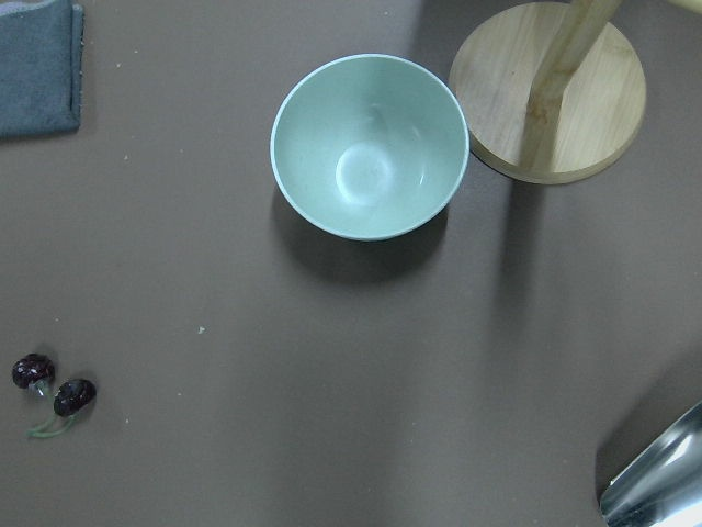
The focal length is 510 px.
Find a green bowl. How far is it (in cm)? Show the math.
Position in the image: (369, 137)
Endpoints: (283, 103), (455, 189)
Span in the image = √((455 − 283)² + (189 − 103)²) = 192 px
True span ≈ 13.2 cm
Distance = focal length × true span ÷ span in the image = 510 × 13.2 ÷ 192 = 35.1 cm
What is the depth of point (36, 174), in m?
0.415
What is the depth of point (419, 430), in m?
0.356
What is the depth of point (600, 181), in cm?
38.1
